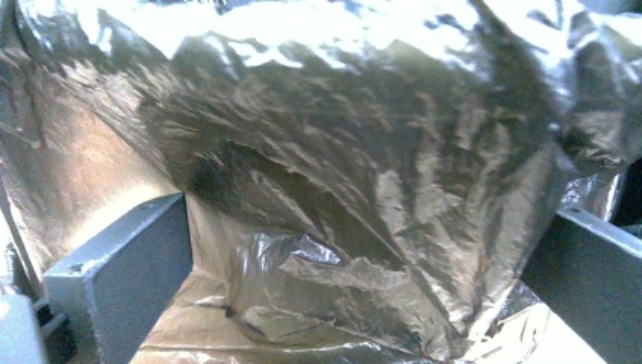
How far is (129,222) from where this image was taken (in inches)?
2.82

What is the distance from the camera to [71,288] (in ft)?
0.18

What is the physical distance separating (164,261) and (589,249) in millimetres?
98

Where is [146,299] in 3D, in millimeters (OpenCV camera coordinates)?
(-40, 27, 74)

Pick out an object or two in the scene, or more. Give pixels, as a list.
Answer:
- bag (364, 152)

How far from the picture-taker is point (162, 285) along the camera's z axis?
80 millimetres

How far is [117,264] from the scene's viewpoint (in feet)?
0.20

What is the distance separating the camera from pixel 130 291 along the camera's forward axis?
0.07 metres

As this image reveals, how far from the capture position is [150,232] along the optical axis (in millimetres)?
72

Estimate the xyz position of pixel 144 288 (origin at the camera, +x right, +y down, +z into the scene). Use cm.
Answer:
(-3.9, 2.4, 7.2)

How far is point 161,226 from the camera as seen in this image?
7.6cm

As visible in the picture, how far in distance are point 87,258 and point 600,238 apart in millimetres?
102

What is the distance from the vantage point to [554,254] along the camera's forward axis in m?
0.08
